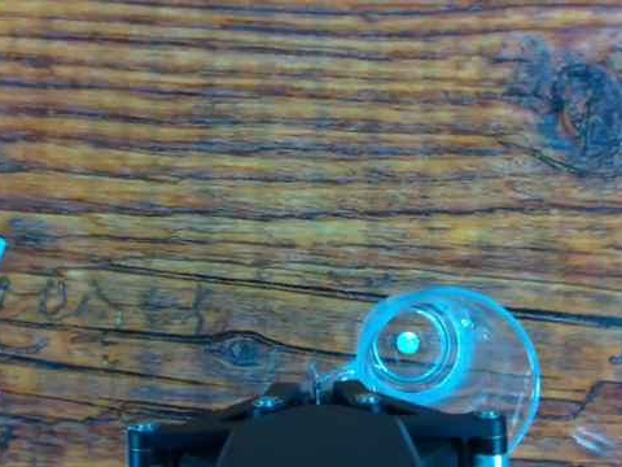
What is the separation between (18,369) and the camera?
419 mm

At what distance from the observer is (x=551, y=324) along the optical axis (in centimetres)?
41.1

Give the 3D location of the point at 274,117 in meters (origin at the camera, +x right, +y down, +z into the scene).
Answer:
(-0.027, -0.084, 0.425)

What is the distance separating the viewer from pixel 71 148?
42.8 cm

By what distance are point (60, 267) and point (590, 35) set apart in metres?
0.416

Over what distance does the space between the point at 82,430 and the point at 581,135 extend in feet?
1.350

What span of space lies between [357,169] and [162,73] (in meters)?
0.157

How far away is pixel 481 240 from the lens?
41.6cm

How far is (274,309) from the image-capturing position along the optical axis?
0.417 meters

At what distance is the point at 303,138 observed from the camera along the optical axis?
42.4 centimetres

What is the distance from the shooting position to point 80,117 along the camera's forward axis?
1.407ft

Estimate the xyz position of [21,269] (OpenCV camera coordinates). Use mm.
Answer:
(-207, 26, 423)

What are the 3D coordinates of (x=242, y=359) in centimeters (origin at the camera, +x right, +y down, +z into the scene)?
(-4.8, 9.0, 41.6)

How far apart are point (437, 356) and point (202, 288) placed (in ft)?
0.569

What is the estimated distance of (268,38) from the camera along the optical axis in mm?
428

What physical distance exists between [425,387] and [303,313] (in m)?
0.100

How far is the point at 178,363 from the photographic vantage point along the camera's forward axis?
0.417m

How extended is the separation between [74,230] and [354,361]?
0.221 meters
